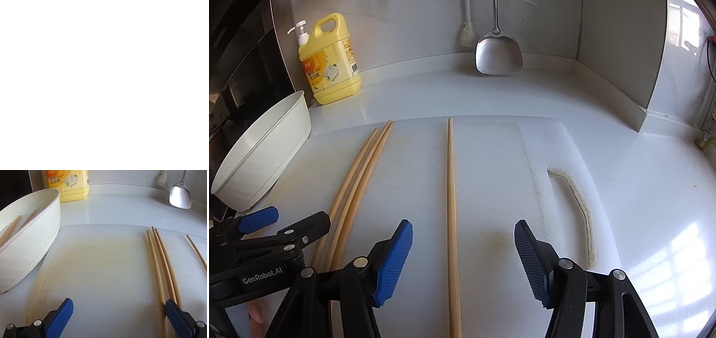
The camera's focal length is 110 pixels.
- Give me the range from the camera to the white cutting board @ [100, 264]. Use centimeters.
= 15.0
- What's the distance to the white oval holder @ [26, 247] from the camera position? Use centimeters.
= 12.6
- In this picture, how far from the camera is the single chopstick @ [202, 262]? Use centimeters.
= 14.3
